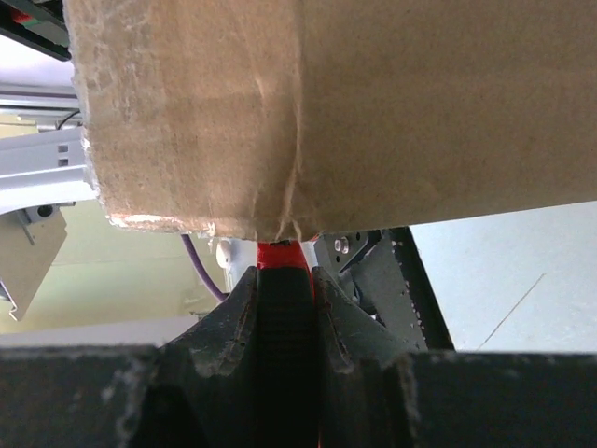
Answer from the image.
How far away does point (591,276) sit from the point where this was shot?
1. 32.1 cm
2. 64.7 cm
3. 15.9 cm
3.
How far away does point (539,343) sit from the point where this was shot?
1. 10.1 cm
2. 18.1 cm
2.
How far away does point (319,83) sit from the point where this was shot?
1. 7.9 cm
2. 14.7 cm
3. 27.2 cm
1.
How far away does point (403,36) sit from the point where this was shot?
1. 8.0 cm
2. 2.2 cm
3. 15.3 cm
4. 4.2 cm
1.
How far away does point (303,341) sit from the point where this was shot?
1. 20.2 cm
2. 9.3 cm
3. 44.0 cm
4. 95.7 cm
2.
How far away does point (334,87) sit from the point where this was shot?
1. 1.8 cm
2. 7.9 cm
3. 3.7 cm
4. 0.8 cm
2.
